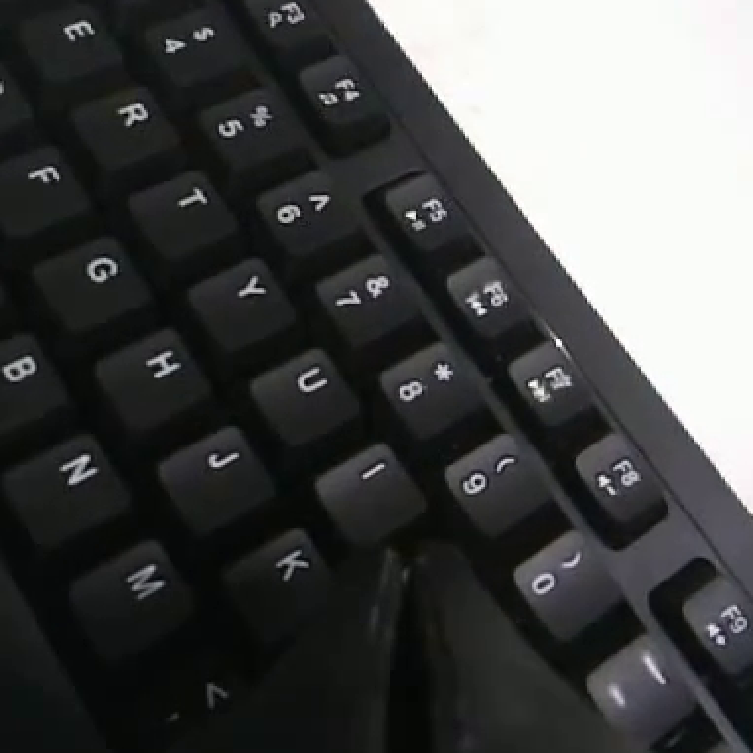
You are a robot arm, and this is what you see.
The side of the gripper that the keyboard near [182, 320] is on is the left.
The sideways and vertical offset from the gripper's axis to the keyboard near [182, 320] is 3 cm left and 3 cm up.
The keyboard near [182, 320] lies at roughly 16 cm from the camera.
